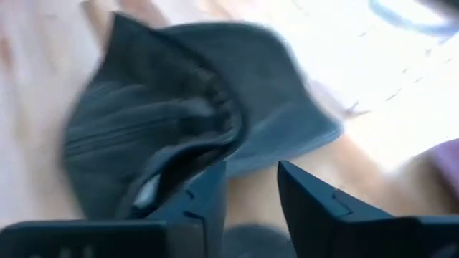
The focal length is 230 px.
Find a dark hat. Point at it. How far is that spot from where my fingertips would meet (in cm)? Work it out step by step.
Where the fingertips would meet: at (256, 169), depth ≈ 10.9 cm
Dark hat: at (195, 99), depth ≈ 21.7 cm
Ahead = object depth - fingertip depth = 21.7 - 10.9 = 10.8 cm
Right of the fingertips ≈ -4.7 cm
Down from the fingertips ≈ -4.7 cm
Distance = √(ahead² + right² + down²) = √(10.8² + (-4.7)² + (-4.7)²) = 12.7 cm
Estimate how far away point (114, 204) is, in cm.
18.1
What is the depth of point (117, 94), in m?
0.229
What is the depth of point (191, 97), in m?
0.220
